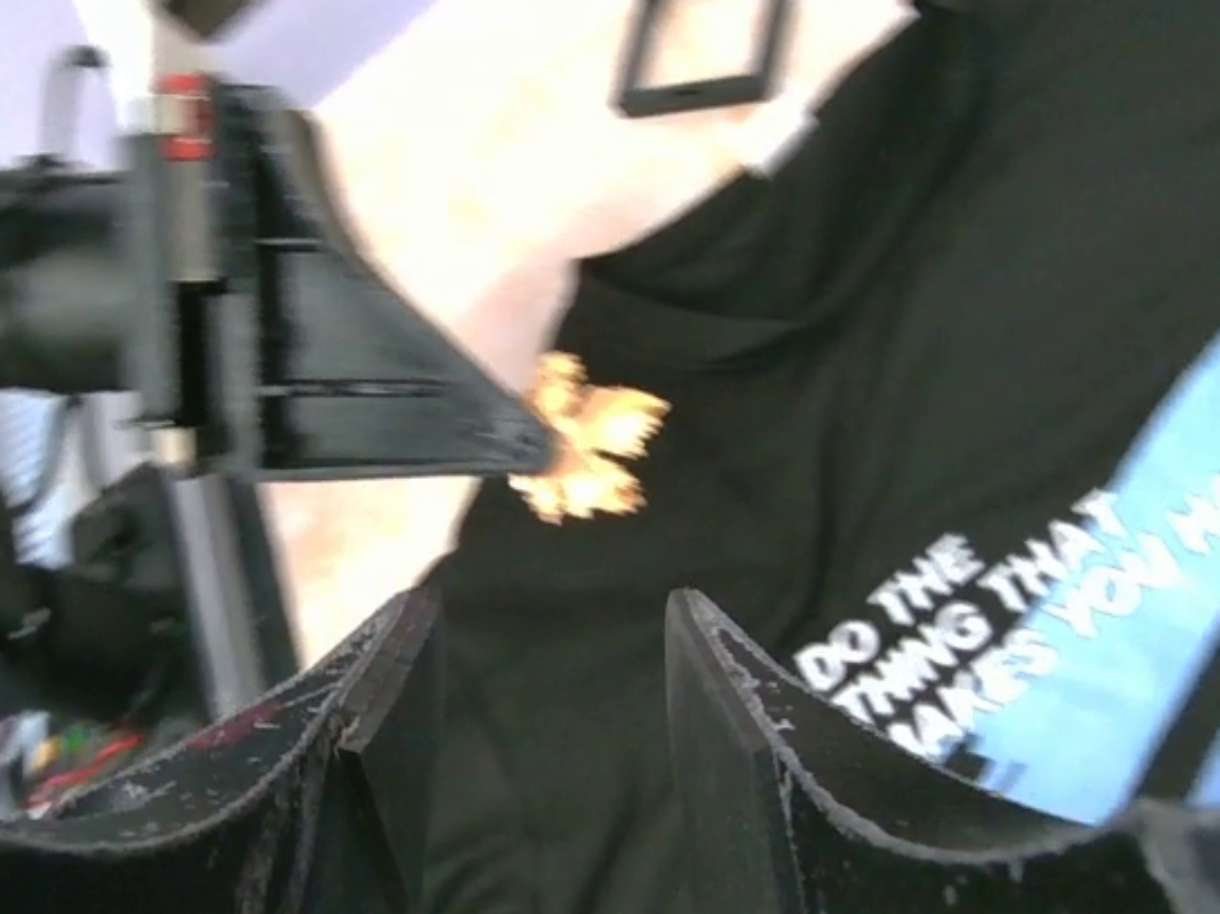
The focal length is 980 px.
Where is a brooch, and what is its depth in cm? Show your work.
Location: (592, 441)
Endpoints: (566, 520), (602, 386)
Size in pixels = sqrt((602 - 566)^2 + (520 - 386)^2) = 139 px
Physical size ≈ 4.0 cm
Depth = focal length * physical size / size in pixels = 980 * 4.0 / 139 = 28.2 cm
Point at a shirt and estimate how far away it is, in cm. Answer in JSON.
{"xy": [1014, 293], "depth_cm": 31.0}
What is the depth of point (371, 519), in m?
0.420
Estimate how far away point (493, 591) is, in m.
0.359
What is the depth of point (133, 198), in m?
0.235
